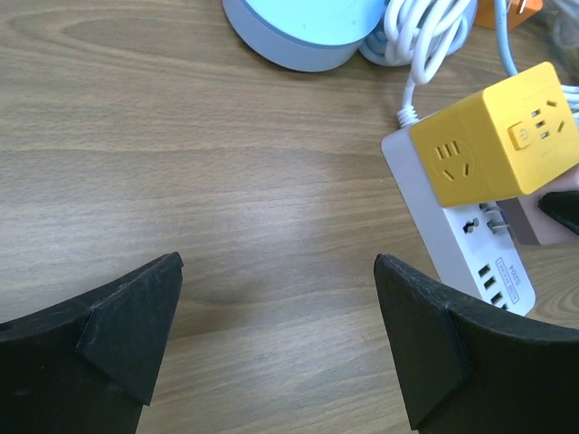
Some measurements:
Is there more horizontal room between the white socket strip and the left edge of the photo than between it and the right edge?
=> Yes
With scissors working down from the picture's top, which of the yellow cube adapter or the white socket strip do they reach first?
=> The yellow cube adapter
